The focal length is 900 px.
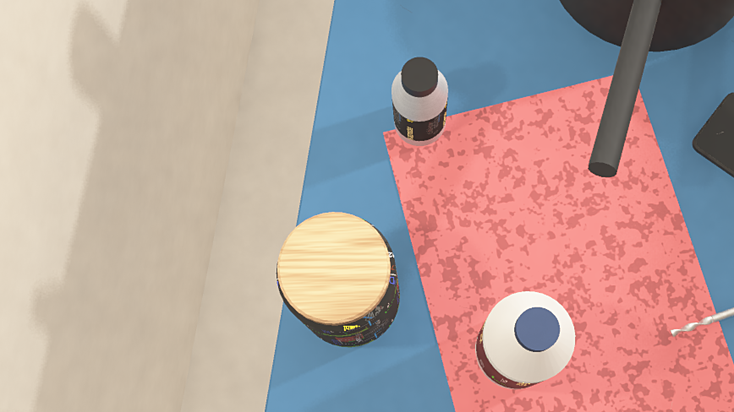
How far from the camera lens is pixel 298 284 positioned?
0.647 meters

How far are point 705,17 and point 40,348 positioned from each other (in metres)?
0.784

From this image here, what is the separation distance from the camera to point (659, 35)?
799 millimetres

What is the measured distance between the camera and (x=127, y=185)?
123.4cm

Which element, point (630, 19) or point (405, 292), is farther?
point (405, 292)

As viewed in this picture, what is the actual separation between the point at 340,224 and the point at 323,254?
1.01 inches

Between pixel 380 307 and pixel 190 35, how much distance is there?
35.08 inches

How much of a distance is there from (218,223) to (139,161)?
0.476 meters

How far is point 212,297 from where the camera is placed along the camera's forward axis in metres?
1.698

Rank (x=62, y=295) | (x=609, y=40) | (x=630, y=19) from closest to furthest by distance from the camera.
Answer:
(x=630, y=19)
(x=609, y=40)
(x=62, y=295)

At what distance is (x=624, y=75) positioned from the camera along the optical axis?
695 millimetres

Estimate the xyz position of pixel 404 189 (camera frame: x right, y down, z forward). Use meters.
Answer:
(0.034, -0.015, 0.816)

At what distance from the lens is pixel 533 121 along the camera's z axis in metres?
0.825

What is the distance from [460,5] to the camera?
2.820 feet

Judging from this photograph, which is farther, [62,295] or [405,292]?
[62,295]

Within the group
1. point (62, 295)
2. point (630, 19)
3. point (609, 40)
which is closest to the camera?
point (630, 19)

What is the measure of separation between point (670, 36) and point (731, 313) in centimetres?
25.0

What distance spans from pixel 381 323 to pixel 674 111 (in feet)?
1.118

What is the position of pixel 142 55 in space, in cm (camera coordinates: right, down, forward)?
(-30.7, -20.7, 122.8)

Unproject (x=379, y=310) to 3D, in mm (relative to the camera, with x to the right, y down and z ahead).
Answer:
(9, 77, 658)

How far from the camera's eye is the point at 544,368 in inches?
25.40

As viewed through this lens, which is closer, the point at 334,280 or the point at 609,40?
the point at 334,280

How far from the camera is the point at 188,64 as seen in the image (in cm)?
143.7
